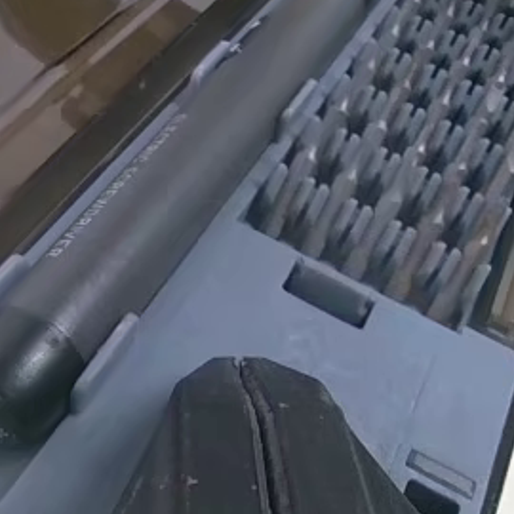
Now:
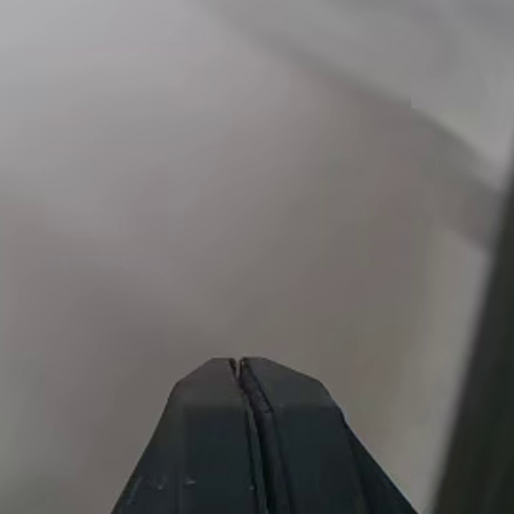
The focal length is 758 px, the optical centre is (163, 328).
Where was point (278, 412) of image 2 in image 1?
on the gripper
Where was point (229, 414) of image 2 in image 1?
on the gripper
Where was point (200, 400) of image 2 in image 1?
on the gripper
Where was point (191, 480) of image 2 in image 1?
on the gripper
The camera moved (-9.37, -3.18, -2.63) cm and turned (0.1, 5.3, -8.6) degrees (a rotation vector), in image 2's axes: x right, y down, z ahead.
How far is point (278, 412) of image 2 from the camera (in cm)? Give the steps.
In image 1: it moves with the camera, so can't triangulate
Depth: about 7.4 cm
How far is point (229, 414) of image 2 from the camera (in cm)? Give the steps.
In image 1: it moves with the camera, so can't triangulate
Depth: about 7.4 cm
